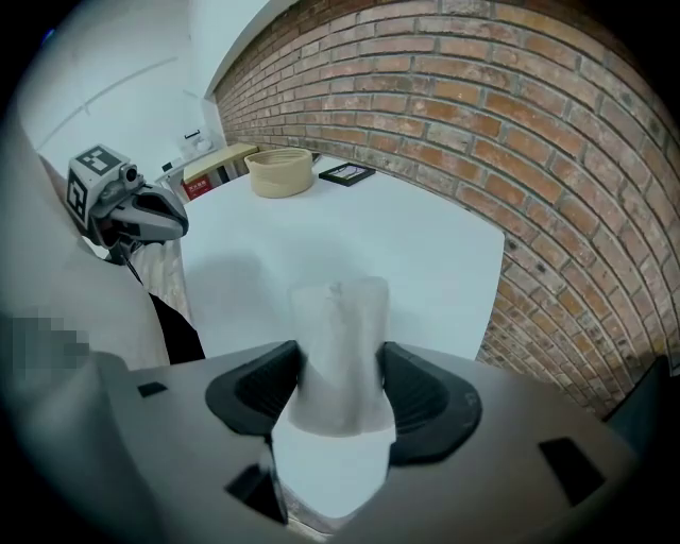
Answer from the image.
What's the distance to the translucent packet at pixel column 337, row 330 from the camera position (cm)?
8.7 centimeters
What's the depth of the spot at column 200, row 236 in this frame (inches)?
11.6 inches
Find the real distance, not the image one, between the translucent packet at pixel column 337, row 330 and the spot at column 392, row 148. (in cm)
52.3 centimeters
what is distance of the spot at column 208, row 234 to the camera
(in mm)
296 millimeters
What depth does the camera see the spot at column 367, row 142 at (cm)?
43.9 centimeters
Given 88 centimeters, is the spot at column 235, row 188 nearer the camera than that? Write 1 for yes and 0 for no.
1
